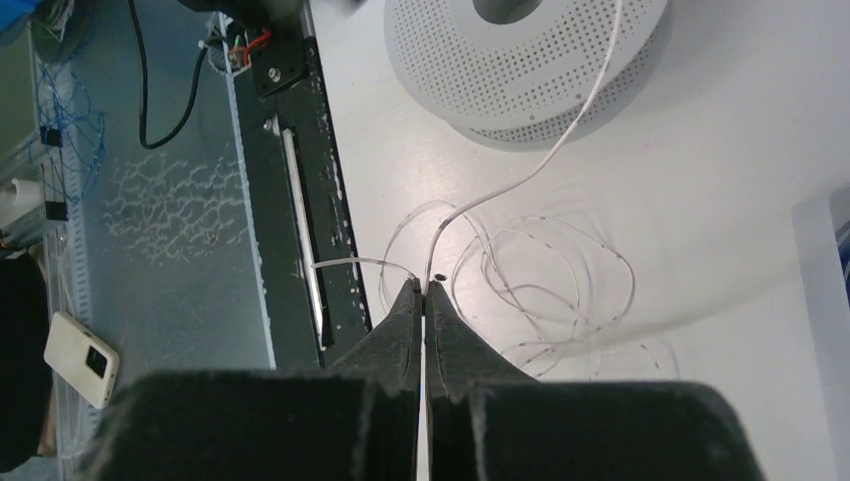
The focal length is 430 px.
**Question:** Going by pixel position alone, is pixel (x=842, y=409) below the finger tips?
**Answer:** yes

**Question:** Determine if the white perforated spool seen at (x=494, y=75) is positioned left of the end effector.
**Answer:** no

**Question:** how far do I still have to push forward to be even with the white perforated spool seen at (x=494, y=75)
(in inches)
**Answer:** approximately 7.3 inches

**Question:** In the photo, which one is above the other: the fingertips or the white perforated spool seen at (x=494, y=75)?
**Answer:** the white perforated spool seen at (x=494, y=75)

